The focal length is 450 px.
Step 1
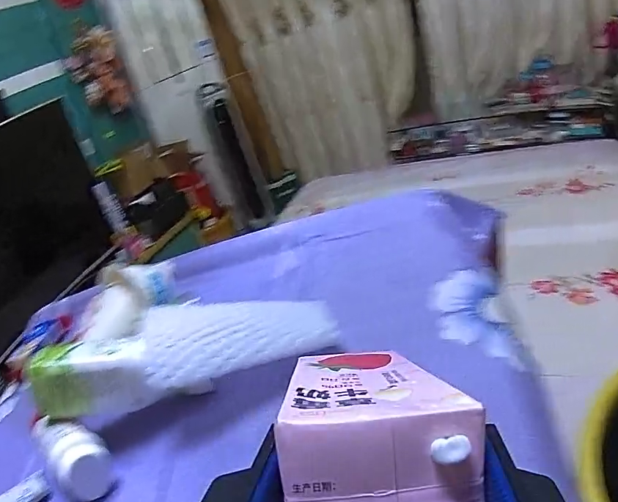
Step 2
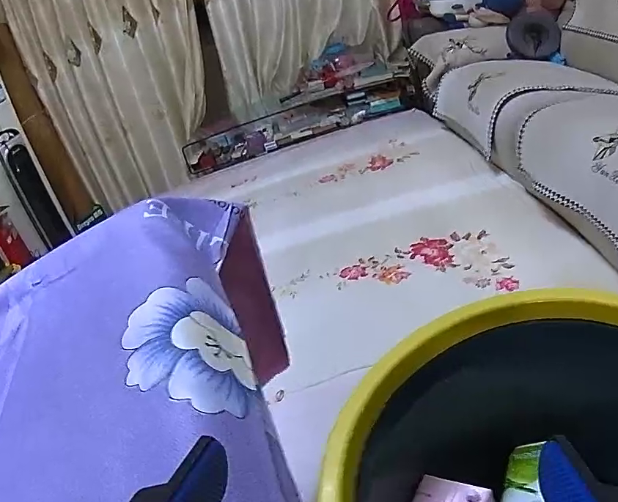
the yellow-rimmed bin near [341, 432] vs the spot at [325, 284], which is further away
Farther: the spot at [325, 284]
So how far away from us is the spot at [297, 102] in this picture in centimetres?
242 cm.
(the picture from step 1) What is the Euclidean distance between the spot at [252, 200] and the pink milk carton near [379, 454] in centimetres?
The distance is about 255 cm.
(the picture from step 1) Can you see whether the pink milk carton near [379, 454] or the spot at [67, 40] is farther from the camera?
I think the spot at [67, 40].
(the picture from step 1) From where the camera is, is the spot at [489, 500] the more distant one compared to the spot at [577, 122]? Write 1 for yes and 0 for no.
0
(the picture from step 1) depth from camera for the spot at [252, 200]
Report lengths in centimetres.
It's 259 cm away.
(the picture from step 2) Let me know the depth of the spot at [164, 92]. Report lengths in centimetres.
It's about 249 cm away.
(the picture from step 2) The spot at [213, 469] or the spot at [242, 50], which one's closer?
The spot at [213, 469] is in front.
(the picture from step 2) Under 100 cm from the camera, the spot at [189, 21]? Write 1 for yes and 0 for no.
0
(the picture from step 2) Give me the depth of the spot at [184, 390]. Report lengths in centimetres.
20 cm or so.
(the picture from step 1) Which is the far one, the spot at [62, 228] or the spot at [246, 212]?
The farther one is the spot at [246, 212].
